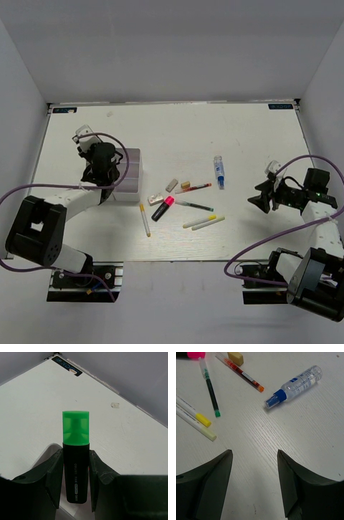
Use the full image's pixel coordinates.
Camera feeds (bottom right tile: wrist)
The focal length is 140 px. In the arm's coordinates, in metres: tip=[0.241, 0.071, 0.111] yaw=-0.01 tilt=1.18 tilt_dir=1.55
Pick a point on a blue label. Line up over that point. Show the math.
Blue label: at (293, 380)
Going straight down, the gripper lands at: (255, 463)
Offset right in the picture ≈ 0.070 m
Offset up in the picture ≈ 0.155 m
Picture right, in the arm's axes = (cos(yaw), sin(yaw)) = (cos(-0.01), sin(-0.01)) = (1.000, -0.010)
Picture up, in the arm's axes = (-sin(yaw), cos(yaw)) = (0.010, 1.000)
Move = offset right × picture right + offset up × picture up = 0.070 × (1.000, -0.010) + 0.155 × (0.010, 1.000) = (0.072, 0.154) m
New position = tip + move = (0.241, 0.071) + (0.072, 0.154) = (0.313, 0.225) m
Distance to move = √(0.072² + 0.154²) = 0.170 m
Lined up already (within 0.02 m)? 0.170 ≥ 0.02, so no
